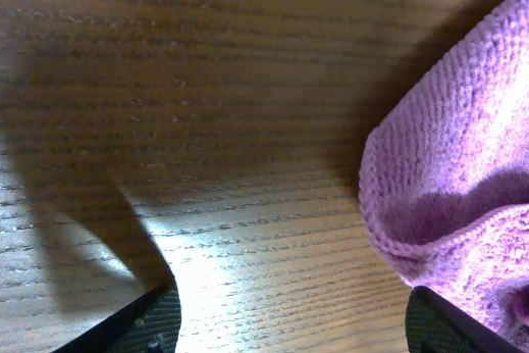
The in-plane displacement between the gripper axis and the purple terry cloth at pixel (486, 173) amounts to 6.7cm right and 2.7cm up.
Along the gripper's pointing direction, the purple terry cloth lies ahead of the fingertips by 2.9cm.
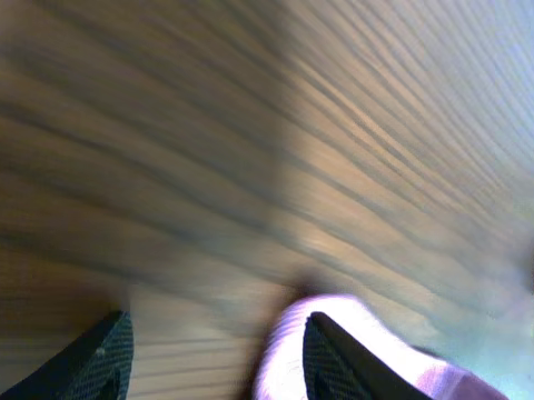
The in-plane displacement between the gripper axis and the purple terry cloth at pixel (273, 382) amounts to 2.4cm right and 5.1cm down.
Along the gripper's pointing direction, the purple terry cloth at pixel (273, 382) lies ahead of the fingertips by 2.2cm.
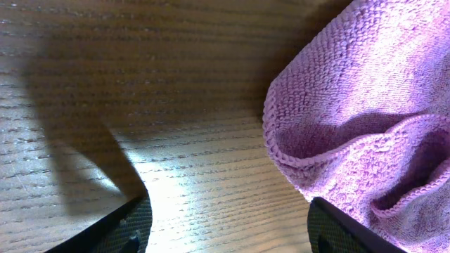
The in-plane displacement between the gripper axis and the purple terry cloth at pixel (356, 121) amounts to 6.1cm right and 2.8cm up.
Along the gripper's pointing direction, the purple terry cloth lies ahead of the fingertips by 2.4cm.
